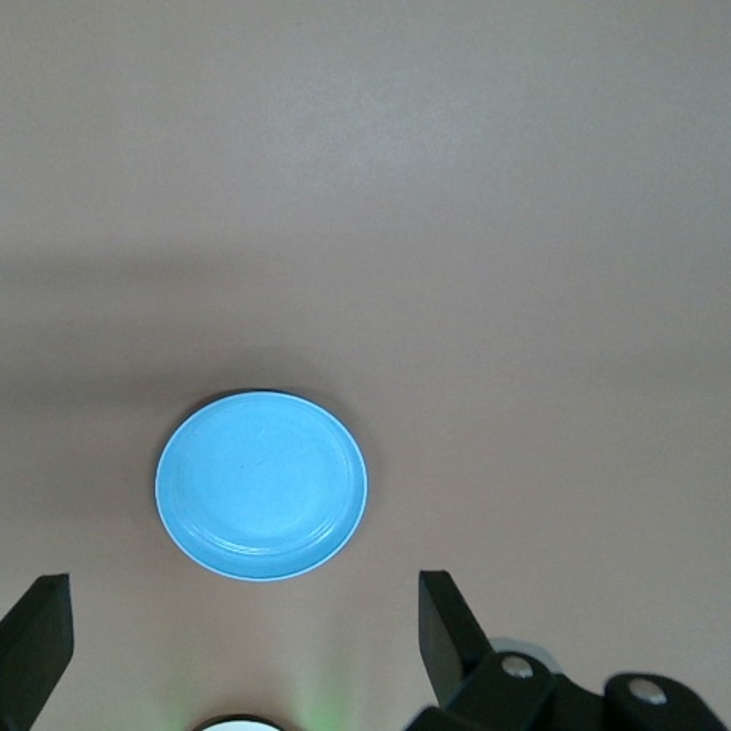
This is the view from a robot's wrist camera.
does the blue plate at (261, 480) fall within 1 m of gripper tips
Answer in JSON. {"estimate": true}
